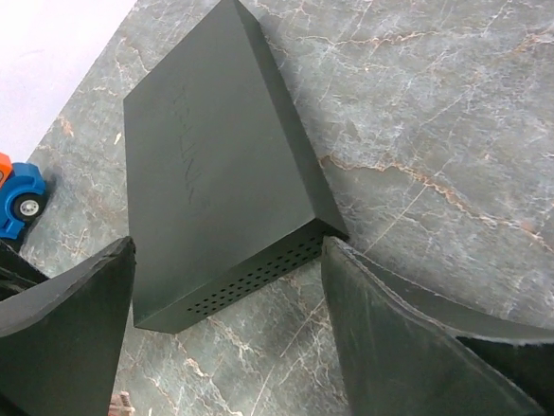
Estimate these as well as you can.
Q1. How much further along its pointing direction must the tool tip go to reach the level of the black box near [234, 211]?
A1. ~1.9cm

